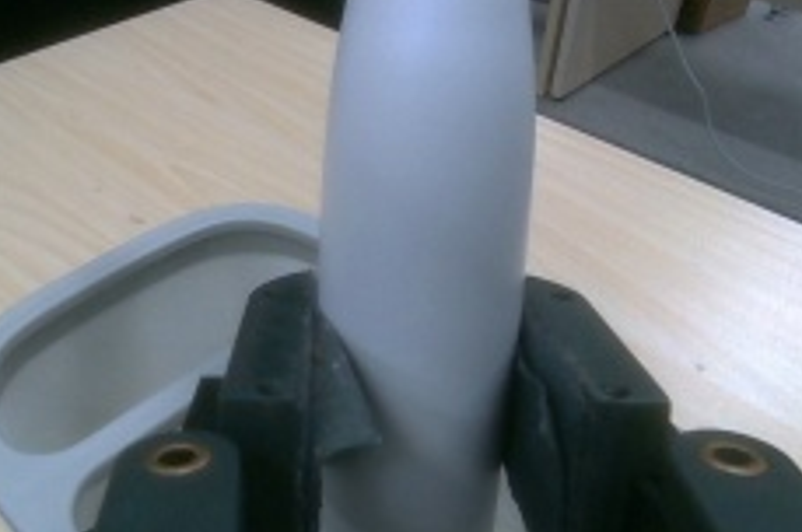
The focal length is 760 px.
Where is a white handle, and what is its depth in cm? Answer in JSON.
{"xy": [422, 246], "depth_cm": 8.4}
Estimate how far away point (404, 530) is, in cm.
9.2
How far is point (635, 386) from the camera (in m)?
0.075
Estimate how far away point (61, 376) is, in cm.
13.9
